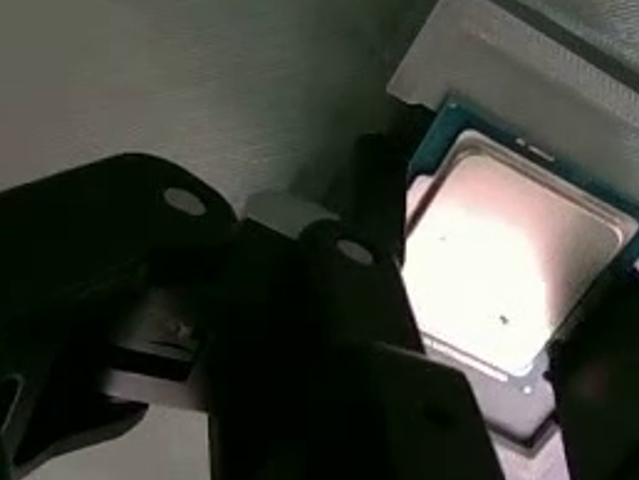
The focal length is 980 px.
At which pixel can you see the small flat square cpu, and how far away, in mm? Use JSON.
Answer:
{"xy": [501, 253], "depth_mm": 143}

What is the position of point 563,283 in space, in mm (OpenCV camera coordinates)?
(37, 7, 145)

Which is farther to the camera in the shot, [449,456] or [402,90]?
[402,90]

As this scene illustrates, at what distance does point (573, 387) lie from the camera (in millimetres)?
147

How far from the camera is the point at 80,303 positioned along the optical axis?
0.315 feet

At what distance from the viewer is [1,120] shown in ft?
0.52

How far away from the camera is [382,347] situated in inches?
3.79

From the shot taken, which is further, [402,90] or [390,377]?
[402,90]

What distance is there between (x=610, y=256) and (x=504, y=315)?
19 mm

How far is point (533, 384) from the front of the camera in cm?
15.6

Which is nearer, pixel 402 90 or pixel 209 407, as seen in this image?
pixel 209 407

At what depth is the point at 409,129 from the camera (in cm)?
14.7

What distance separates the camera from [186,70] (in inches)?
5.90

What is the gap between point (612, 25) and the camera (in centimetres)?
13.9

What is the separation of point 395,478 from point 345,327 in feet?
0.08

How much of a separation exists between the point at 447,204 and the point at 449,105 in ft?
0.05

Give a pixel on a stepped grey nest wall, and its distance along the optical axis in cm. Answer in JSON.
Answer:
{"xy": [622, 137], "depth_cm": 13.6}

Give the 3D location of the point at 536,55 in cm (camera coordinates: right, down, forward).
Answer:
(2.9, -2.5, 13.1)

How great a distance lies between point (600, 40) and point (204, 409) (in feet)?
0.25
